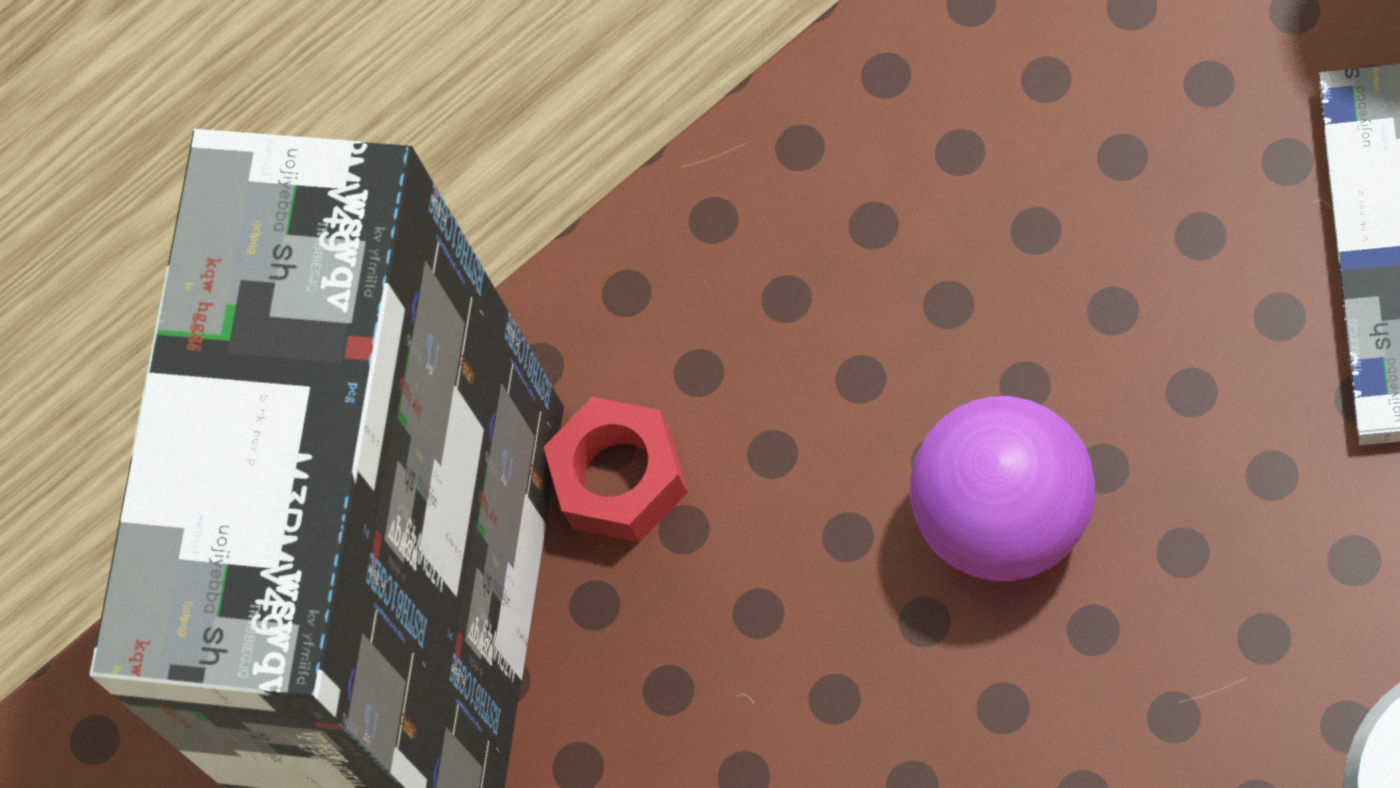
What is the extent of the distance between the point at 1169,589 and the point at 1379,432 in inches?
3.18

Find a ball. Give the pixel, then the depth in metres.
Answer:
(1002, 488), 1.175 metres

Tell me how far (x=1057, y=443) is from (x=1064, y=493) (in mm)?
16

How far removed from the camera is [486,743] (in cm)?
119.6

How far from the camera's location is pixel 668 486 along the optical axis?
123.0 cm

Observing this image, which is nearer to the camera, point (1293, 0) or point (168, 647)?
point (168, 647)

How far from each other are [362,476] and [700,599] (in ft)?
0.748

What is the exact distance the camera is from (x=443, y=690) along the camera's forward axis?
3.731ft

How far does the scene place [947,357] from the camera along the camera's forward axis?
49.20 inches

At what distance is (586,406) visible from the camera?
1241 mm

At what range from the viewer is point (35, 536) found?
2.265 meters

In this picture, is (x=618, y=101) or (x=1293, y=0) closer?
(x=1293, y=0)

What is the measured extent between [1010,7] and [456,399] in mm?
269

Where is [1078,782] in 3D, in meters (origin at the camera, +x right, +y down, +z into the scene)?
(0.116, 0.119, 1.200)

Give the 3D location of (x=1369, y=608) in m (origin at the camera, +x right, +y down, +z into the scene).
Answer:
(0.206, 0.066, 1.203)

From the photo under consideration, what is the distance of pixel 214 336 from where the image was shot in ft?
3.418

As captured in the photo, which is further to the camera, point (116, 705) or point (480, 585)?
point (116, 705)

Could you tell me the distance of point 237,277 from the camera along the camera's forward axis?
104.6cm
